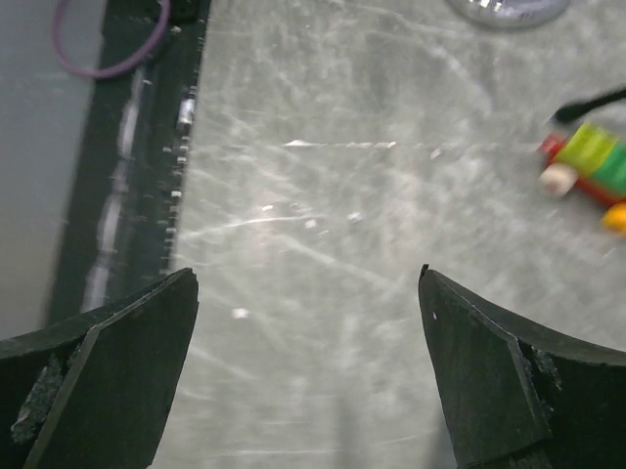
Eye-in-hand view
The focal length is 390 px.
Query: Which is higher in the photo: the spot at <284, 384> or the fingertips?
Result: the fingertips
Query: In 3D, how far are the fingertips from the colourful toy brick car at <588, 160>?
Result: ~29.9 centimetres
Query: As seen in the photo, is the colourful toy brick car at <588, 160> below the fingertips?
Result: no
